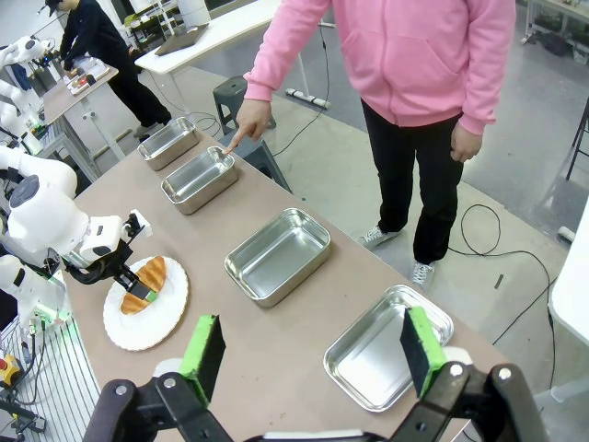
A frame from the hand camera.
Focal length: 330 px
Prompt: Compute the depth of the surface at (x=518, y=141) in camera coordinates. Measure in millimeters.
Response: 1837 millimeters

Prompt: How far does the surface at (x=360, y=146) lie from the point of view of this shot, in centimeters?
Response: 216.5 centimeters

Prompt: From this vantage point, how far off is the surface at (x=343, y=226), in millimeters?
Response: 1804 millimeters

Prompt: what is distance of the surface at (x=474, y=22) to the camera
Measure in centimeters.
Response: 52.9 centimeters

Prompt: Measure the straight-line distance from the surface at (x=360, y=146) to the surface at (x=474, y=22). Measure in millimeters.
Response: 1641 millimeters

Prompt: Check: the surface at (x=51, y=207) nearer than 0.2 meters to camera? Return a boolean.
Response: false

